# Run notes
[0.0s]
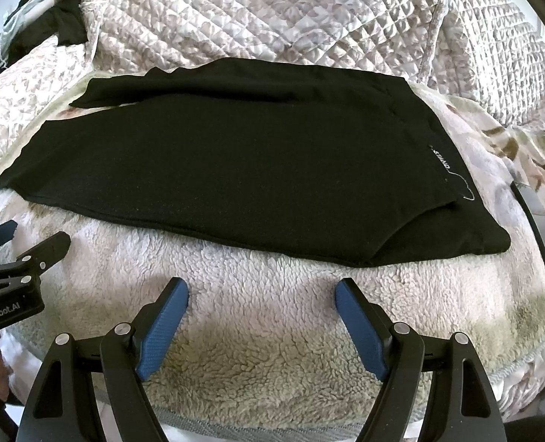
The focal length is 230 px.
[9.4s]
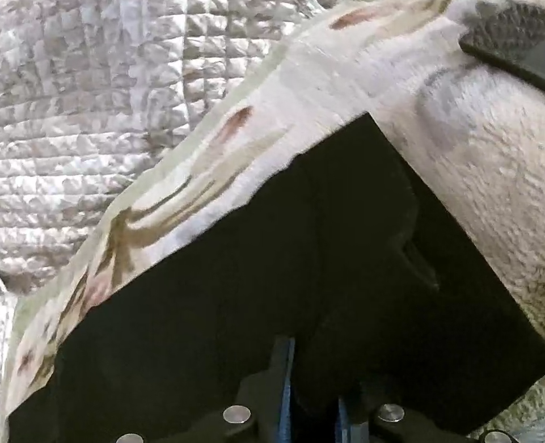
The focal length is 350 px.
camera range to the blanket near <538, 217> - 11.3 cm
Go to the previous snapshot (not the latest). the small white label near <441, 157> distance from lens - 18.5 cm
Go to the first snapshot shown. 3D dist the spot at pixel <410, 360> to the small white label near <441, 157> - 21.3 cm
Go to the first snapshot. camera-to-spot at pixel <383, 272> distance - 11.7 cm
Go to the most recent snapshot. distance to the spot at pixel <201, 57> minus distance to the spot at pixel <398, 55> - 23.1 cm
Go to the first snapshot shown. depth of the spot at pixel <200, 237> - 12.4 cm
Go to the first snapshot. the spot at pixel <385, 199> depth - 14.0 cm
